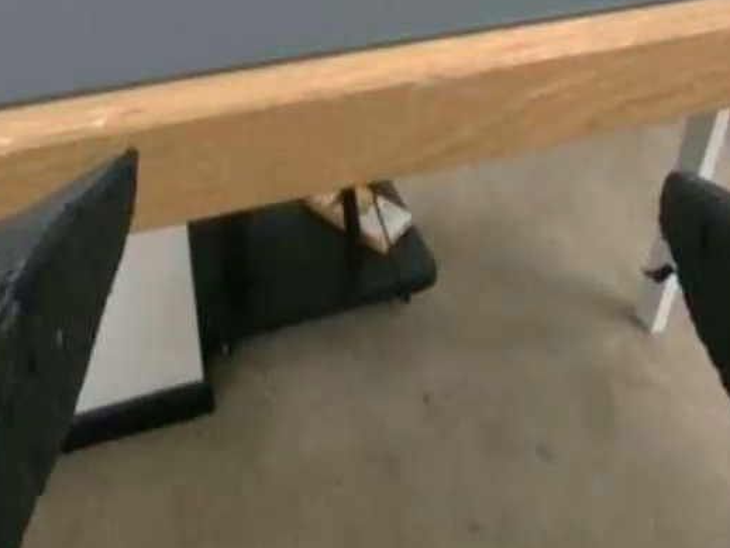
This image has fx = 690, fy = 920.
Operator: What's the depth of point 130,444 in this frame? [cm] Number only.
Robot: 108.7
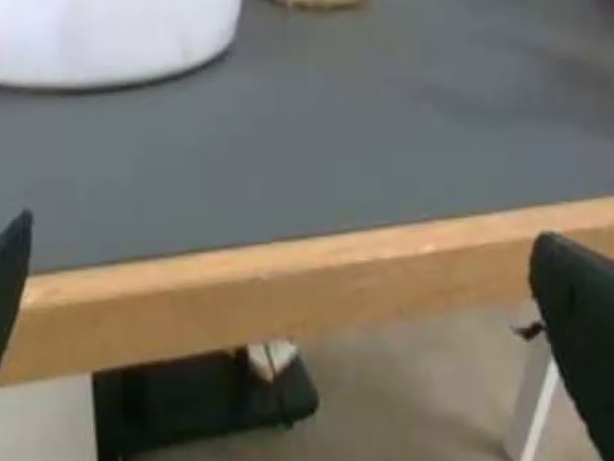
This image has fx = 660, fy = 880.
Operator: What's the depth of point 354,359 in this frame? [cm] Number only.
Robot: 152.3
